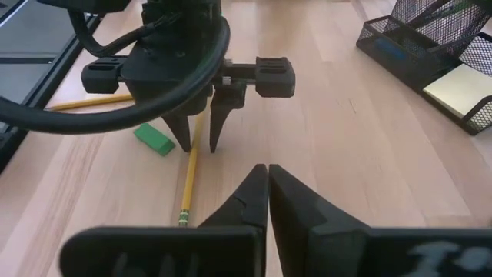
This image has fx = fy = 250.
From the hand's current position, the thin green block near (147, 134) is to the left.
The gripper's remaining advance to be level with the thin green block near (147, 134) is 6.7 in.
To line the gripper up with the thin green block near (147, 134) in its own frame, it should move 4.8 in to the left and 1.7 in down.
